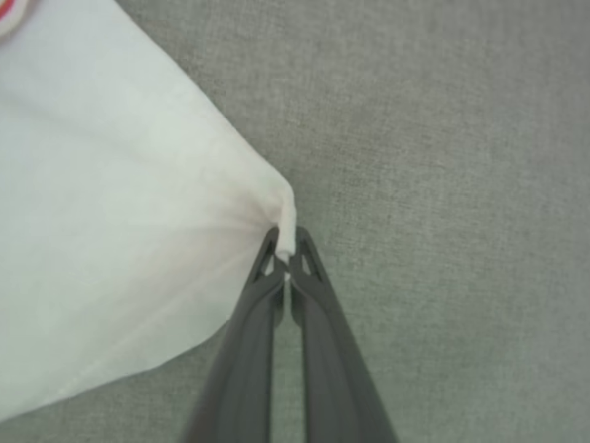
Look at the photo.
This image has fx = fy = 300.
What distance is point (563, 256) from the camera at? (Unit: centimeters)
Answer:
Roughly 16.6 cm.
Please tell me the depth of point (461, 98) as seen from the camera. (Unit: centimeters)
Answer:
It's 15.1 cm away.
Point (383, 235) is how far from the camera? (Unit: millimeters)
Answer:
Point (383, 235) sits about 131 mm away.
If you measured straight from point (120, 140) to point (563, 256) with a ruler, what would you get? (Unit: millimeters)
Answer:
~225 mm
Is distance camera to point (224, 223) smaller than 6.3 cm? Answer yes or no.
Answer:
no
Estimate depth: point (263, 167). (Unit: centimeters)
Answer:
About 11.4 cm from the camera.
